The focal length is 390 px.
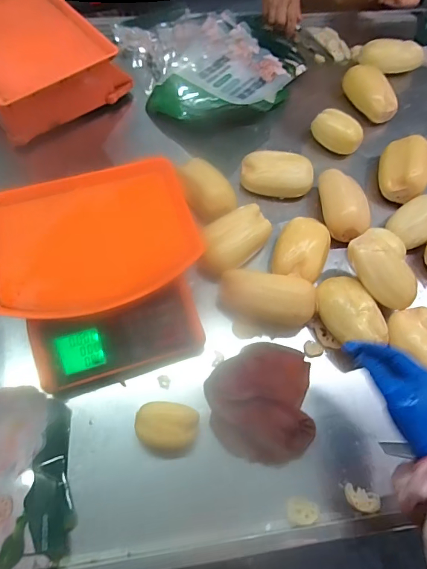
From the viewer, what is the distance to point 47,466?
50.5 centimetres

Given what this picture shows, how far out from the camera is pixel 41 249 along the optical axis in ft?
1.708

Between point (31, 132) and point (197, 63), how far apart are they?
372 mm

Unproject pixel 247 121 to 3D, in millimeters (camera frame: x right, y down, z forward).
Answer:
(69, -330, 797)

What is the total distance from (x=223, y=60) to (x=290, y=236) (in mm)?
465

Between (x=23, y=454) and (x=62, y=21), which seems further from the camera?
(x=62, y=21)

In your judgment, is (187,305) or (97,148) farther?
(97,148)

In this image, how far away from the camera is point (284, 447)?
0.514 metres

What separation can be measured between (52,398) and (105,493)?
0.475 ft

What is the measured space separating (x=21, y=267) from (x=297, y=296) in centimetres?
38.3

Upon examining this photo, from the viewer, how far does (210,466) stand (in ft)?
1.779

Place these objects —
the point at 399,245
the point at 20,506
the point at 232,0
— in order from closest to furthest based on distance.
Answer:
the point at 20,506
the point at 399,245
the point at 232,0

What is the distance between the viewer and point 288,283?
59.0 centimetres

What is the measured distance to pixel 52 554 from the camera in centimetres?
46.0

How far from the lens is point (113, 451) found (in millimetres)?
526

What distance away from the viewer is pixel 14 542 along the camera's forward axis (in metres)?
0.461

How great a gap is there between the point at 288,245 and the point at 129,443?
1.243 feet

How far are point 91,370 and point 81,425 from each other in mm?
75

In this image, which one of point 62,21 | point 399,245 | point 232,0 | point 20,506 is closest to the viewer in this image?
point 20,506

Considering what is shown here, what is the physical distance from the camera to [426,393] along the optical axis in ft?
1.369

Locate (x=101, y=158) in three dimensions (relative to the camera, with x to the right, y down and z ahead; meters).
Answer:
(-0.219, -0.247, 0.768)

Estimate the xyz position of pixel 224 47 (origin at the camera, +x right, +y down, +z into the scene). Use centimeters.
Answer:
(2.3, -51.7, 86.0)

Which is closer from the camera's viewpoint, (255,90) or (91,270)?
(91,270)
